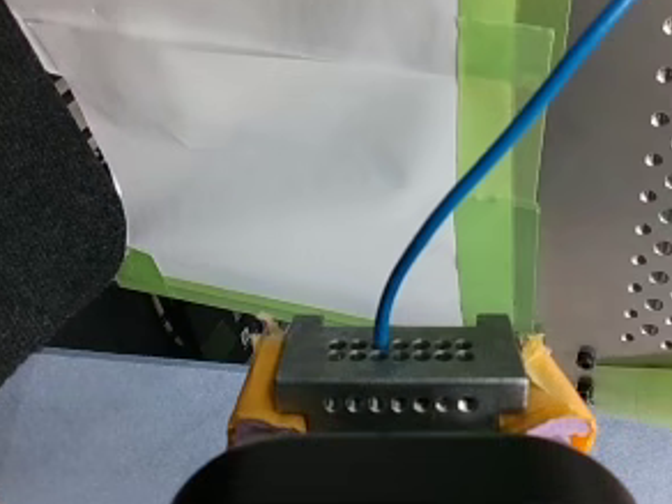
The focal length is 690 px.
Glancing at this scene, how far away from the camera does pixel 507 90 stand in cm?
28.9

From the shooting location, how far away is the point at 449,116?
31.1 centimetres

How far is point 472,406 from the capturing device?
120 millimetres

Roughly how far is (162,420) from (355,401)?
1.462 feet

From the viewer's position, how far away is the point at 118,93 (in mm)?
427

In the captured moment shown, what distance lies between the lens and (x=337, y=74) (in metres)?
0.33

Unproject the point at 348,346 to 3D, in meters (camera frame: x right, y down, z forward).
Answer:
(0.002, 0.018, 0.130)

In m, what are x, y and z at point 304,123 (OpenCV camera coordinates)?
(-0.016, -0.066, 0.359)

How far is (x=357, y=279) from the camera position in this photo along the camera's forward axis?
43.2 cm

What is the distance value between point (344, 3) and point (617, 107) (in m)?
0.12

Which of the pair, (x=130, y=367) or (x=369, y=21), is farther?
(x=130, y=367)

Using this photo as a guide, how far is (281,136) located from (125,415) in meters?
0.28

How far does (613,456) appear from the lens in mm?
440

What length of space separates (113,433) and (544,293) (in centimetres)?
36.9

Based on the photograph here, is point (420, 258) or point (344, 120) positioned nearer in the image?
point (344, 120)

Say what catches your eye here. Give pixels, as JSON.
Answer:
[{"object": "cable", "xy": [449, 210]}]

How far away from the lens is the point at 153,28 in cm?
37.3

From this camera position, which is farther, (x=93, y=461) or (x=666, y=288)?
(x=93, y=461)
